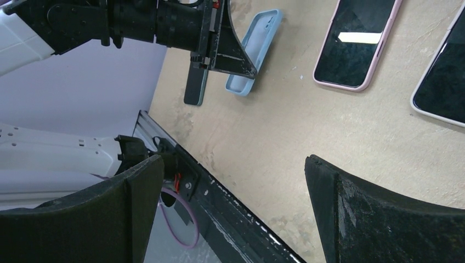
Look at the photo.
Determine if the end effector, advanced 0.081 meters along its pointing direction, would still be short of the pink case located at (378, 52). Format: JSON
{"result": true}
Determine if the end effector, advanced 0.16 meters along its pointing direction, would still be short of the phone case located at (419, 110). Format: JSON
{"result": false}
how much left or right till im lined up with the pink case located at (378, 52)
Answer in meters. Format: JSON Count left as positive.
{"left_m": -0.168}
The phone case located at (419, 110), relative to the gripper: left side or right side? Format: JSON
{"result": "right"}
